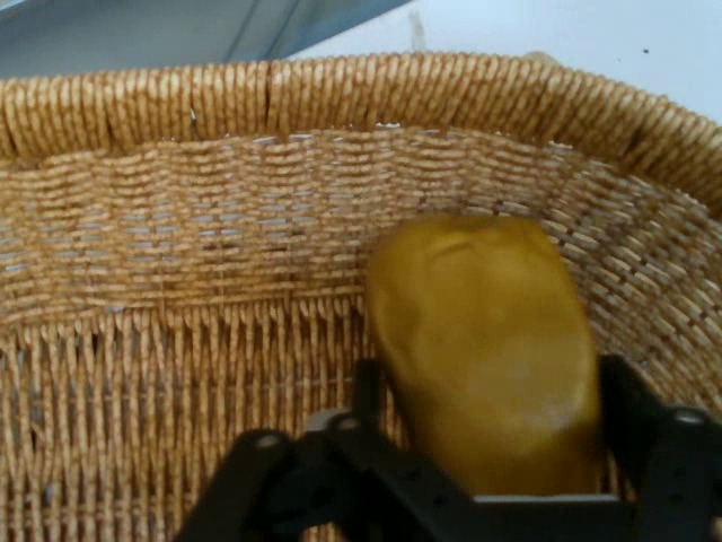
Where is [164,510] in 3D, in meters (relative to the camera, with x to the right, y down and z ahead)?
(-0.059, 0.072, 0.206)

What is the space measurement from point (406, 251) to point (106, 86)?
8.9cm

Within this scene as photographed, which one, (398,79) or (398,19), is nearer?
(398,79)

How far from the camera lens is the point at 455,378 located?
0.573 ft

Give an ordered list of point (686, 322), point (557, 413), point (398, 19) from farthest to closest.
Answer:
point (398, 19), point (686, 322), point (557, 413)

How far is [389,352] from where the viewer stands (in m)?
0.189

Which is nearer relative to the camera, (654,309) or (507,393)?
(507,393)

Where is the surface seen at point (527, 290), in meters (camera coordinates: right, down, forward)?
(0.044, 0.006, 0.183)

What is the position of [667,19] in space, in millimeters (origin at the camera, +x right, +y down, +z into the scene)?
(132, -109, 298)

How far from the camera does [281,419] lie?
0.216 metres

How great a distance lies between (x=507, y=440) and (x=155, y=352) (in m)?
0.117

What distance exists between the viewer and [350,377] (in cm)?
22.0

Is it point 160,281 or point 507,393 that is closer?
point 507,393

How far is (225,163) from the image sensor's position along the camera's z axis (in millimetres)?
194

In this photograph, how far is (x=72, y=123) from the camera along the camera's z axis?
17.5 centimetres

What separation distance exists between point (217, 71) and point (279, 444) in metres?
0.095

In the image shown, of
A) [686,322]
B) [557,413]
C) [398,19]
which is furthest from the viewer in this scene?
[398,19]

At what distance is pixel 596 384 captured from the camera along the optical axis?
0.568 ft

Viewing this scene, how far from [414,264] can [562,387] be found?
0.051m

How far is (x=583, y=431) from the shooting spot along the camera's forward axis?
16.7 cm

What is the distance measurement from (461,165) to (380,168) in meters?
0.024

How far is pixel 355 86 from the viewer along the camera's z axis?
0.576 feet

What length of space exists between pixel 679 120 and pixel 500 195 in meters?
0.054
